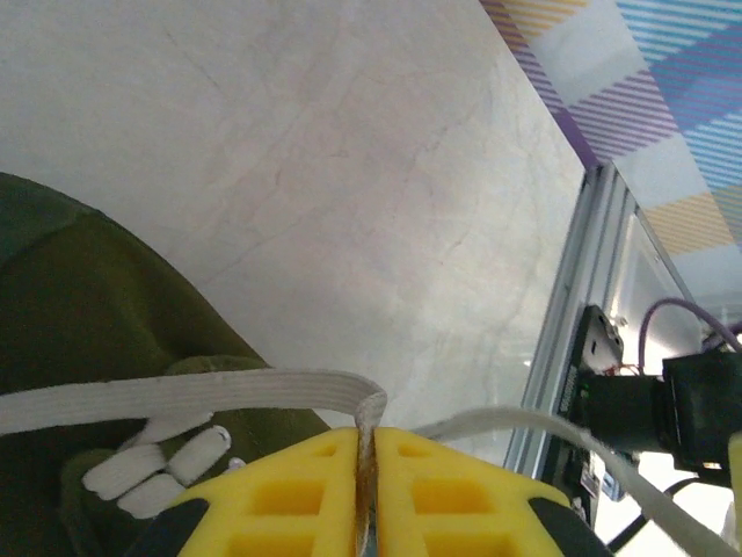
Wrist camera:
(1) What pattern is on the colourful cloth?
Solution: Checks with striped squares
(2) quick check: the shoe at (94, 326) left or right of the tool tip
Solution: left
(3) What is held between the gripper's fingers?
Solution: A flat, whitish lace is held between the gripper's fingers.
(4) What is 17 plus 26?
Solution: 17 plus 26 is 43.
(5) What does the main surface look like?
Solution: It is a pale, smooth surface with faint marble-like veins.
(6) If we only count the gripper's forward direction, how far is the shoe at (94, 326) from the fingertips?
Solution: ~5.3 cm
